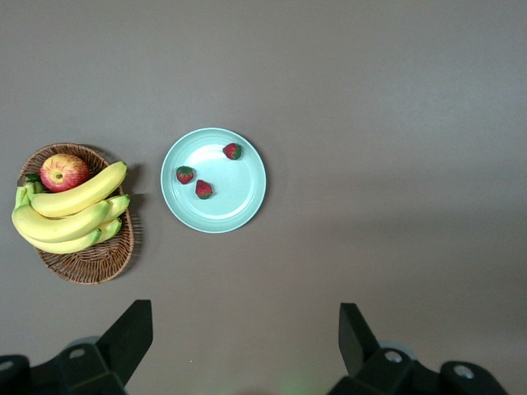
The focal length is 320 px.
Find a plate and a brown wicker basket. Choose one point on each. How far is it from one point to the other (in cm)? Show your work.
Plate: at (236, 181), depth ≈ 61.7 cm
Brown wicker basket: at (97, 263), depth ≈ 64.8 cm
Difference in the image plane ≈ 33.2 cm
Depth difference = 64.8 - 61.7 = 3.1 cm
Distance = sqrt(difference in the image plane^2 + depth difference^2) = sqrt(33.2^2 + 3.1^2) = 33.3 cm
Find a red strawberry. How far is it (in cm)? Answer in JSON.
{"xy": [231, 150], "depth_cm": 57.7}
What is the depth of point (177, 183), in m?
0.62
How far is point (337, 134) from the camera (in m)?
0.60
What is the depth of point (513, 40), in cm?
56.9
